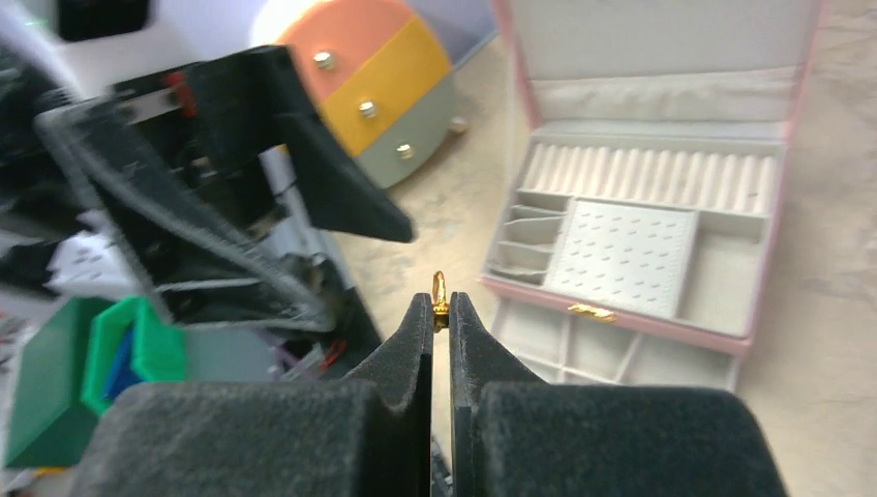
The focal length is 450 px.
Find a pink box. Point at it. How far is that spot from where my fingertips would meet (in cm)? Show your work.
Where the fingertips would meet: at (441, 301), depth ≈ 15.0 cm
Pink box: at (659, 83), depth ≈ 38.1 cm
Forward = object depth − fingertip depth = 38.1 − 15.0 = 23.1 cm
Right of the fingertips ≈ 18.3 cm
Down from the fingertips ≈ -16.3 cm
Straight-line distance = √(forward² + right² + down²) = √(23.1² + 18.3² + (-16.3)²) = 33.7 cm
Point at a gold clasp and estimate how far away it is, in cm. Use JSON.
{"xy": [595, 313], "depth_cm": 37.8}
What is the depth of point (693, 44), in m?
0.345
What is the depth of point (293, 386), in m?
0.034
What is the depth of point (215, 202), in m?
0.218
